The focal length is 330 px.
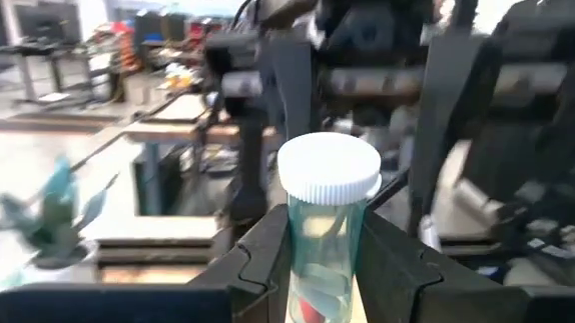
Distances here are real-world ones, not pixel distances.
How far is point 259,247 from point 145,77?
6126 millimetres

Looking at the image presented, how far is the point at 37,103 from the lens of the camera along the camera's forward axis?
16.573ft

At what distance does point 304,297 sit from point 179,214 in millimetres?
2209

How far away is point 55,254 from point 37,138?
165.40 inches

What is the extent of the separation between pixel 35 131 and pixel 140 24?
233.8 centimetres

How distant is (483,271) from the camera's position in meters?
0.705

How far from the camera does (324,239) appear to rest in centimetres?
9.0

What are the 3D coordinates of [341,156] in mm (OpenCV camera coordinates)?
(15, -1, 92)

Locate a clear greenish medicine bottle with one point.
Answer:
(324,247)

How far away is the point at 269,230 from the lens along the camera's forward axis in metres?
0.083

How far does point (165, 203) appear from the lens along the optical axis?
6.531ft

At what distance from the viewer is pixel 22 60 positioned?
5051mm

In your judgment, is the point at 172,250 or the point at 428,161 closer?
the point at 428,161

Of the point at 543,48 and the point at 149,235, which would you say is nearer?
the point at 543,48

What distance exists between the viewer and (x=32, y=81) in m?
5.188

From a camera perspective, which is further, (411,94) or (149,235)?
(149,235)

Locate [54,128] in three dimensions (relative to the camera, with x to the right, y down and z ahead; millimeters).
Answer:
(-2977, -422, 4206)

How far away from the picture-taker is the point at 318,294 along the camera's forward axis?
0.100 metres
